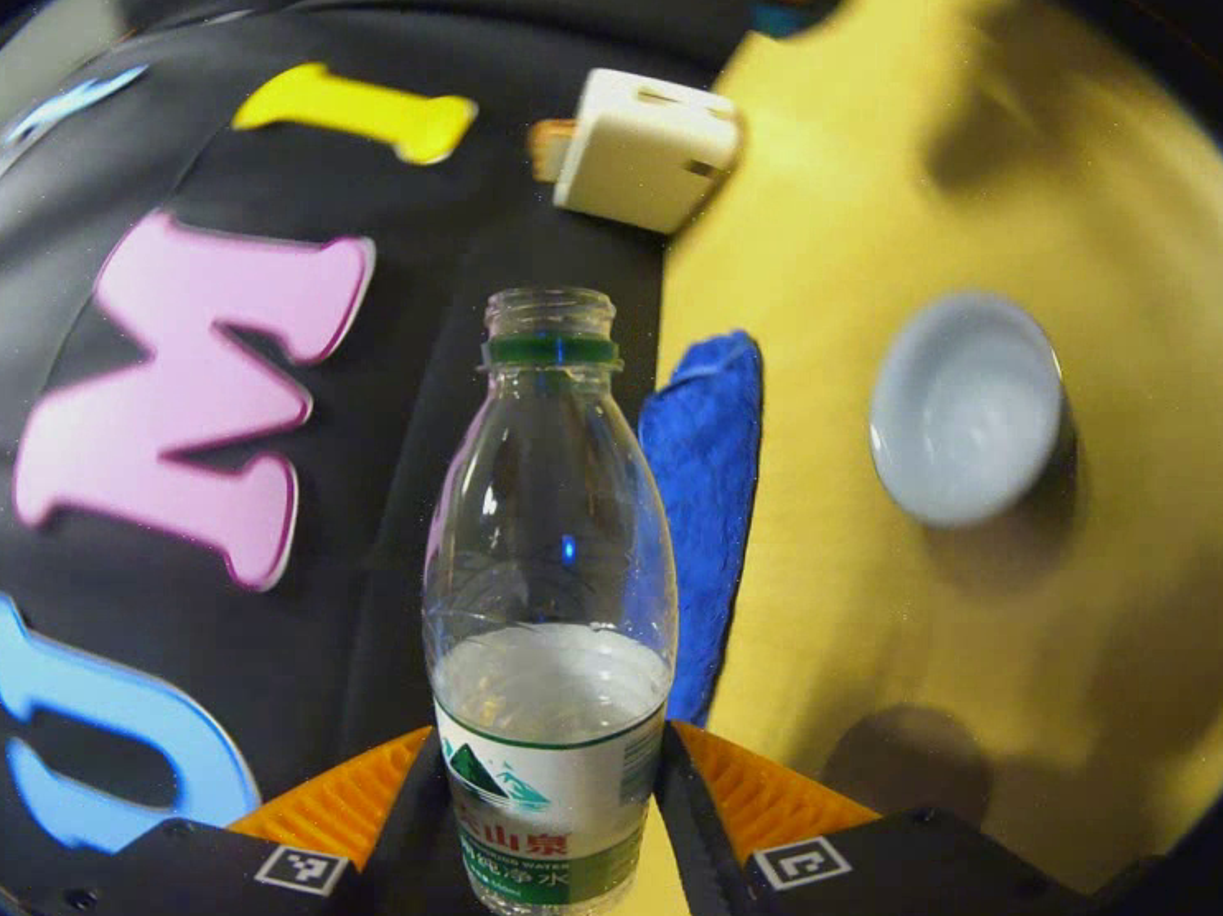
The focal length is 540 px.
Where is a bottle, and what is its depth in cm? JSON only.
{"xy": [551, 590], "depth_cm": 10.2}
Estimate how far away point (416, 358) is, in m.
0.505
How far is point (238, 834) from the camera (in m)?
0.066
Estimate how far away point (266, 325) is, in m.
0.448
